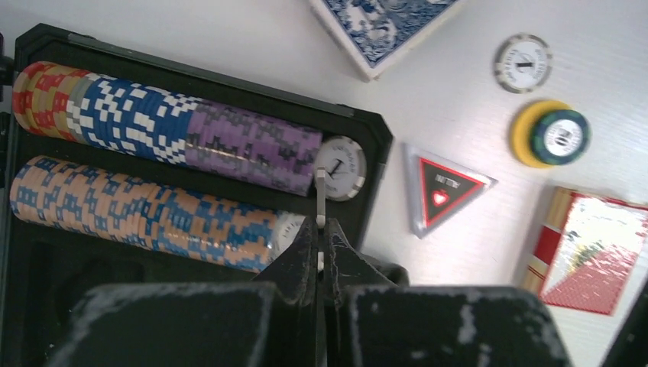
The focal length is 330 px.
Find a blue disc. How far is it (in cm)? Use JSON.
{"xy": [561, 133], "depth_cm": 23.3}
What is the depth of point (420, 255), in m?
0.260
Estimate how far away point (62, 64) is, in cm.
17.3
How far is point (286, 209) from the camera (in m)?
0.195
